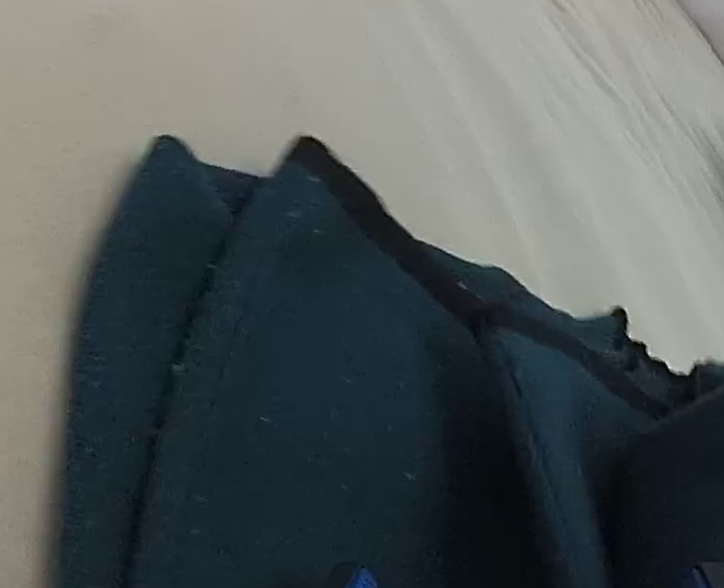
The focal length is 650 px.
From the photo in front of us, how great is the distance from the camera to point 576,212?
0.357 metres

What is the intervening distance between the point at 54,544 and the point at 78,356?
0.040m

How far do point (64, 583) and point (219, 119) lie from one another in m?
0.145

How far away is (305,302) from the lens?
0.177m

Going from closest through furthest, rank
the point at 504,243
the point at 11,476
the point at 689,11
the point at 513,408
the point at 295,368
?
the point at 11,476, the point at 295,368, the point at 513,408, the point at 504,243, the point at 689,11

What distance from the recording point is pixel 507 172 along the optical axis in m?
0.319

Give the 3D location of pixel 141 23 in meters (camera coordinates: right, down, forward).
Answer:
(-0.079, -0.091, 0.195)

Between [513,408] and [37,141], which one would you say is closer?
[37,141]

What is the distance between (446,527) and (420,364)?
0.162 ft

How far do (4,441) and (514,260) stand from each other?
0.224m

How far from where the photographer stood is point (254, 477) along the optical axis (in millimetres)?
142

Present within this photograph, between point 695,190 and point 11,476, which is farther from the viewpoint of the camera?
point 695,190

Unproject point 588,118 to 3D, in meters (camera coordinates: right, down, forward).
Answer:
(0.164, -0.138, 0.455)

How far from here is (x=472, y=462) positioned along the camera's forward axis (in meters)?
0.185

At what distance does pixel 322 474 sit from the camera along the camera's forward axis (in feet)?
0.506

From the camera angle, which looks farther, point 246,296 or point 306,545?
point 246,296

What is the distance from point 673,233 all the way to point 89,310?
0.472 meters

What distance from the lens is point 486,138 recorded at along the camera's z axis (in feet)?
1.048

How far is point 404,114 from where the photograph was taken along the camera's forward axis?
0.903ft

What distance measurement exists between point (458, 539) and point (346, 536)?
3.8 cm

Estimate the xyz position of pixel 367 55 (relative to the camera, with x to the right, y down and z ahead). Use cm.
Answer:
(-0.2, -10.8, 28.0)

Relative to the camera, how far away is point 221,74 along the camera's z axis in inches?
8.30

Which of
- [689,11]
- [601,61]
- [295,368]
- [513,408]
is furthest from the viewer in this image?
[689,11]
